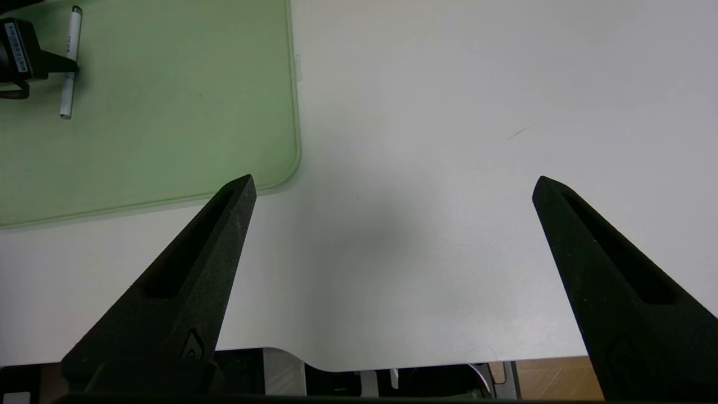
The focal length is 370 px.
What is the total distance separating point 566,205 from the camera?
0.098 meters

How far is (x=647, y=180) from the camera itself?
11.67 inches

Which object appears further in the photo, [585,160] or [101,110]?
[101,110]

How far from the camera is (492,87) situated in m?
0.331

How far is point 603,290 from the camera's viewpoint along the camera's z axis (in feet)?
0.260

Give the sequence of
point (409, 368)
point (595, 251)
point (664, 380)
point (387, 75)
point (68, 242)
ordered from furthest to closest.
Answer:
point (68, 242), point (387, 75), point (409, 368), point (595, 251), point (664, 380)

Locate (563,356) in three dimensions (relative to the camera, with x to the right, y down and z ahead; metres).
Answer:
(0.160, 0.121, 0.287)

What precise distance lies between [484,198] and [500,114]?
0.258ft

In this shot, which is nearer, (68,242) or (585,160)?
(585,160)

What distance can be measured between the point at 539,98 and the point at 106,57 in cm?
46.3

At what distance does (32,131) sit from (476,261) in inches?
19.74

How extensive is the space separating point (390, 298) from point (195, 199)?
21.5 cm

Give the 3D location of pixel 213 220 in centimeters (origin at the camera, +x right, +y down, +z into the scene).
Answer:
(-4.1, 0.4, 9.9)

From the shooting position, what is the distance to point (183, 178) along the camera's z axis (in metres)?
0.370

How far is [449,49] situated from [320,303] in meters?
0.266

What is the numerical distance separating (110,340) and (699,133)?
1.328 feet

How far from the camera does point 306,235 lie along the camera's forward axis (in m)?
0.340

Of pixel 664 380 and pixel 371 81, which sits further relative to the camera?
pixel 371 81

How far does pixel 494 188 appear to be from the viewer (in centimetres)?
31.7

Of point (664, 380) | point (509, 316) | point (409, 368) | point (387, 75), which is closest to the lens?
point (664, 380)

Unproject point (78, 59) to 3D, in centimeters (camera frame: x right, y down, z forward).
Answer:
(-32.7, -16.6, 41.5)

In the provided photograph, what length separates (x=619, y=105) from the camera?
0.310 m

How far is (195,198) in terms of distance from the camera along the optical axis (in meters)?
0.364
